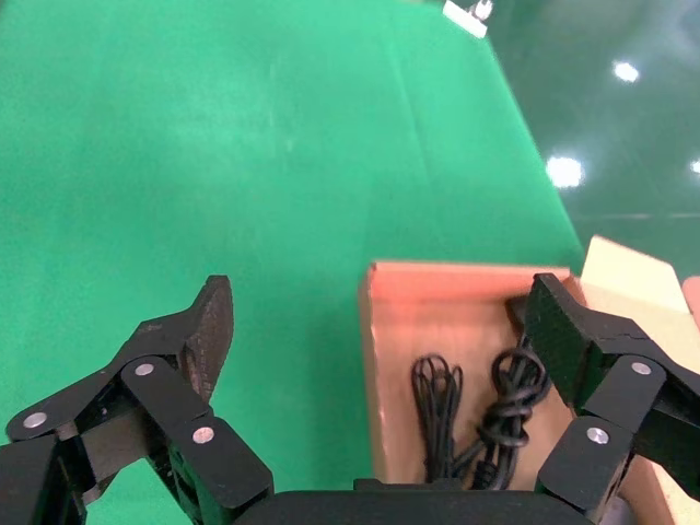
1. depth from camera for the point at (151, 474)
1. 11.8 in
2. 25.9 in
1.
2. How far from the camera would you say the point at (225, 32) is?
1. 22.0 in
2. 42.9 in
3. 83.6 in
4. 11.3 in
1.
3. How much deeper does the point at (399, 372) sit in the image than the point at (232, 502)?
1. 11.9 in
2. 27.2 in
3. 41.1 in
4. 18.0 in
1.
